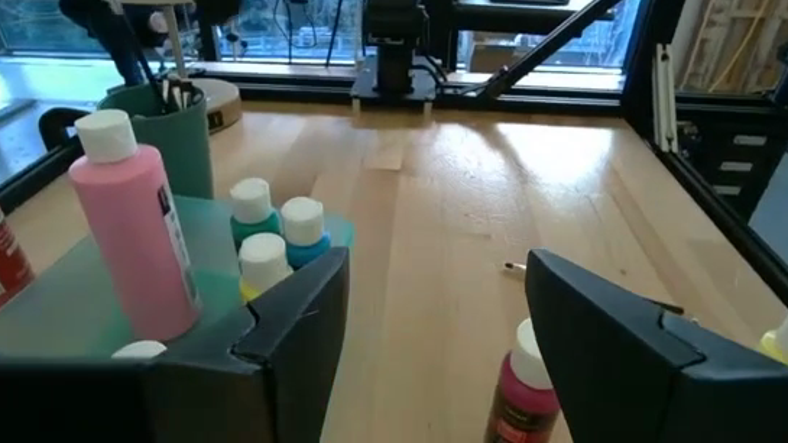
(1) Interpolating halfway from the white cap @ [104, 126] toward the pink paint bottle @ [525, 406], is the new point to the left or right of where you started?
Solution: right
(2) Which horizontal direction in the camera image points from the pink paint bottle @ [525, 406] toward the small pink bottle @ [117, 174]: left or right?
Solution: left
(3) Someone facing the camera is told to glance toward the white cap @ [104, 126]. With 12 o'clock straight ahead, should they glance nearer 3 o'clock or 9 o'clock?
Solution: 3 o'clock
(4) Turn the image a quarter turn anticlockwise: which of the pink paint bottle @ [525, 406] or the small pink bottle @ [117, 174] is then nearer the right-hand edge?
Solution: the pink paint bottle
